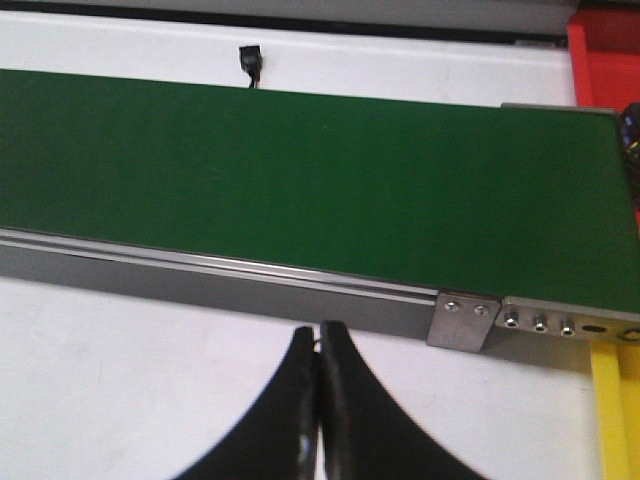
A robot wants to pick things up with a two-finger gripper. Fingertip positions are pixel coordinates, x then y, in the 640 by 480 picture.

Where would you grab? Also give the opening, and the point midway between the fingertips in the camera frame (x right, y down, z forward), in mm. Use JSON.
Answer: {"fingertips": [[231, 67], [272, 61]], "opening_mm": 42, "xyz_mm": [-66, -167, 504]}

